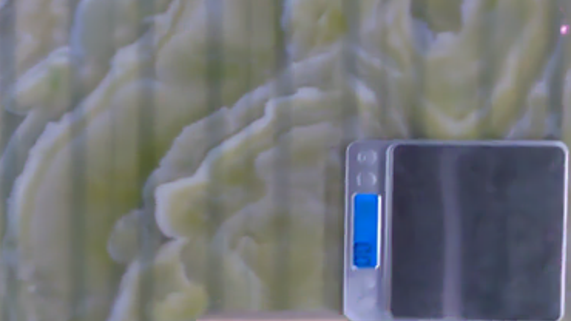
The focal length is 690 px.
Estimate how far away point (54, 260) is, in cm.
41.5
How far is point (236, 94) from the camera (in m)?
0.412
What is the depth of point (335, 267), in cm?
41.8
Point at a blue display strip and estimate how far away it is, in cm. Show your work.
Location: (364, 201)
Endpoints: (365, 193), (365, 267)
Apparent size = 267 - 193 = 74 px
Physical size: about 4.3 cm
Depth = focal length * physical size / apparent size = 690 * 4.3 / 74 = 40.1 cm
